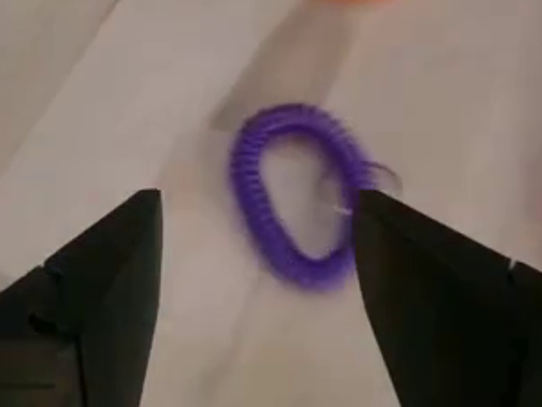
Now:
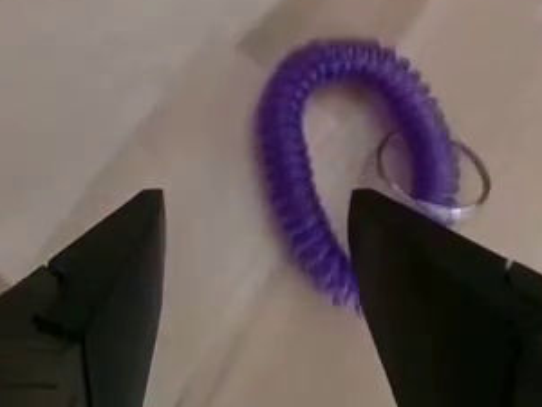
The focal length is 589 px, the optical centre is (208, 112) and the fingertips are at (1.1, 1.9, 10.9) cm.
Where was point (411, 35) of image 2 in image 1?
[332, 93]
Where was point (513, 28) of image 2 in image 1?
[410, 72]
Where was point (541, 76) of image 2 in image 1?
[434, 104]
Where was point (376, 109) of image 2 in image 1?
[314, 150]
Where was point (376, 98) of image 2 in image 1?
[313, 142]
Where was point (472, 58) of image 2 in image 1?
[380, 100]
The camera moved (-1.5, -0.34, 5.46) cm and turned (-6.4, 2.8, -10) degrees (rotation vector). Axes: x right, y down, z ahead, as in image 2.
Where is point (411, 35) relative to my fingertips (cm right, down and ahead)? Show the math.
Match in image 1: (332, 93)
Lens distortion: small
With the camera's turn undone = (332, 93) rotated by (6.4, -2.8, 10) degrees = (310, 47)
Parallax in x = 310 - 411 = -101 px
Pixels from centre = 310 - 208 = 102 px
Depth = (focal length × move right - pixels from centre × move ahead) / parallax = (589 × (-1.5) - 102 × 5.46) / (-101) = (-883.5 - 556.92) / (-101) = -1440.42 / (-101) = 14.3 cm
Right of the camera = (x - centre x) × depth / focal length = (411 - 208) × 14.3 / 589 = 4.9 cm
Down from the camera = (y - centre y) × depth / focal length = (35 - 112) × 14.3 / 589 = -1.9 cm
From the fingertips = (right, down, depth) - fingertips = (4.9, -1.9, 14.3) - (1.1, 1.9, 10.9) = (3.8, -3.8, 3.4) cm
Would closing now pinch that exact spot? no
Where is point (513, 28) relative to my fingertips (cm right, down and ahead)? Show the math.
Match in image 1: (410, 72)
Lens distortion: small
With the camera's turn undone = (410, 72) rotated by (6.4, -2.8, 10) degrees = (390, 40)
Parallax in x = 390 - 513 = -123 px
Pixels from centre = 390 - 208 = 182 px
Depth = (focal length × move right - pixels from centre × move ahead) / parallax = (589 × (-1.5) - 182 × 5.46) / (-123) = (-883.5 - 993.72) / (-123) = -1877.22 / (-123) = 15.3 cm
Right of the camera = (x - centre x) × depth / focal length = (513 - 208) × 15.3 / 589 = 7.9 cm
Down from the camera = (y - centre y) × depth / focal length = (28 - 112) × 15.3 / 589 = -2.2 cm
From the fingertips = (right, down, depth) - fingertips = (7.9, -2.2, 15.3) - (1.1, 1.9, 10.9) = (6.8, -4.1, 4.4) cm
Would closing now pinch that exact spot? no
